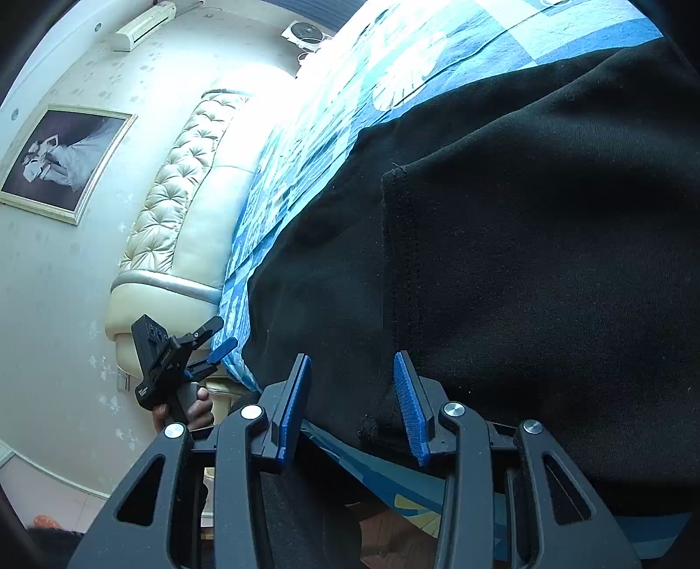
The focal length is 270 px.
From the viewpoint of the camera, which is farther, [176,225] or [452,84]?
[176,225]

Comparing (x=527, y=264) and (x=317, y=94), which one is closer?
(x=527, y=264)

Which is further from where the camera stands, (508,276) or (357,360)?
(357,360)

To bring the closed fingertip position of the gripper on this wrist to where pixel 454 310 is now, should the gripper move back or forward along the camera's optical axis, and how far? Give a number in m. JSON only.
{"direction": "back", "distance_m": 0.025}

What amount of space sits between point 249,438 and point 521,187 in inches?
4.83

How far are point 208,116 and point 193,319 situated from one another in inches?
46.25

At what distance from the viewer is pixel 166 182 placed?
1025mm

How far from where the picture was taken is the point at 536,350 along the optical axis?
0.071 m

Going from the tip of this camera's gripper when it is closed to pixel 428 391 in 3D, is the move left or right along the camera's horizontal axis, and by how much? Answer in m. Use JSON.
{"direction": "right", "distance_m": 0.025}

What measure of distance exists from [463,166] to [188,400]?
1.241 feet

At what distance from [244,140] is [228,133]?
12.0cm

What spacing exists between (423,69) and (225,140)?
1368 millimetres

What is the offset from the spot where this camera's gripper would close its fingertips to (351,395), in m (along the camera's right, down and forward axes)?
(-0.002, 0.023, 0.020)

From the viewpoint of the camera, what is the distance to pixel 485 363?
3.42 inches

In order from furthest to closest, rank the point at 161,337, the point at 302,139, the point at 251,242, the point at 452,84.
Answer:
the point at 251,242
the point at 302,139
the point at 161,337
the point at 452,84

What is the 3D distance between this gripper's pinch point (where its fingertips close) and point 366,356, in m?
0.020

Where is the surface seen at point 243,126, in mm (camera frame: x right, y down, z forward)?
(-622, -929, 1194)

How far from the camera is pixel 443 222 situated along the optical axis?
4.31 inches

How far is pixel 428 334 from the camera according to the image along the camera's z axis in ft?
0.371

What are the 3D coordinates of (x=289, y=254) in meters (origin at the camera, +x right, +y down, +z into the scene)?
(-0.070, -0.042, 0.281)

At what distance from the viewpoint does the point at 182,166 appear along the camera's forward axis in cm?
106.5

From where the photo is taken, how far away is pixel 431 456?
0.197ft

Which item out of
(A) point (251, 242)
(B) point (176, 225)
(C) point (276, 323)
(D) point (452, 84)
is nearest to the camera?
(D) point (452, 84)

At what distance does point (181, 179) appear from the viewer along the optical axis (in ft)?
3.455

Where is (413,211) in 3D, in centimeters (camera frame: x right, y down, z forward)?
(2.8, -3.8, 12.0)

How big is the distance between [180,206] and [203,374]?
3.453 ft

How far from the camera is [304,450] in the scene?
0.308 metres
